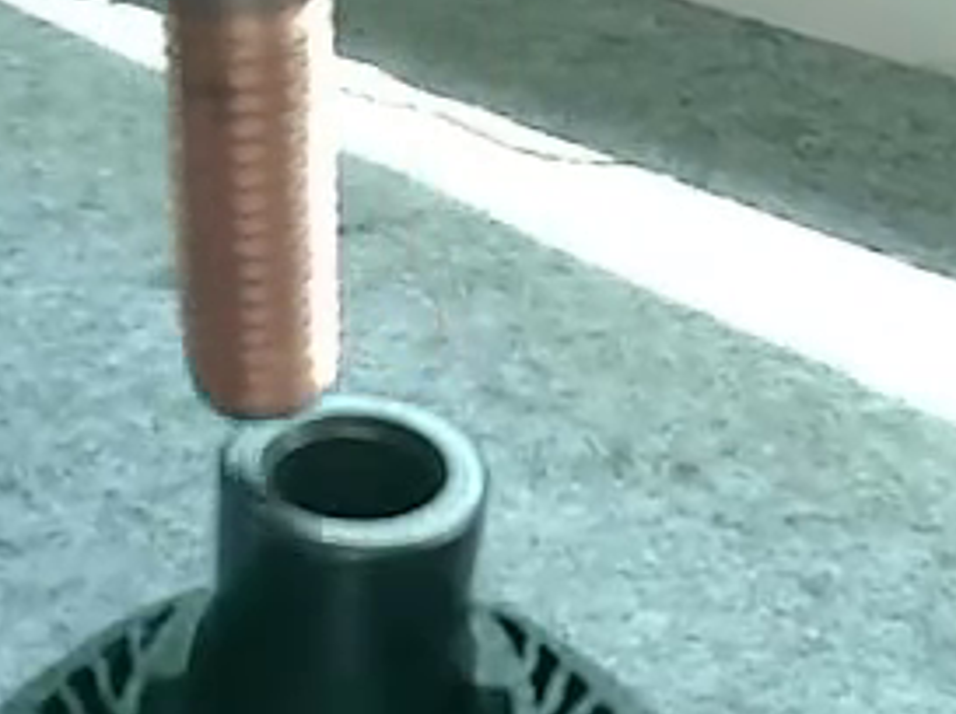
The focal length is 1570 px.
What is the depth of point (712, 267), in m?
0.397
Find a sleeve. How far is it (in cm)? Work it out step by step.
Location: (344, 635)
Edge pixels: (202, 635), (476, 678)
Apparent size = sqrt((476 - 202)^2 + (678 - 635)^2) = 277 px
Actual size ≈ 2.0 cm
Depth = focal length * actual size / apparent size = 1570 * 2.0 / 277 = 11.3 cm
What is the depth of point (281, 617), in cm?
10.9
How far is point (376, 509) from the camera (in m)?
0.119
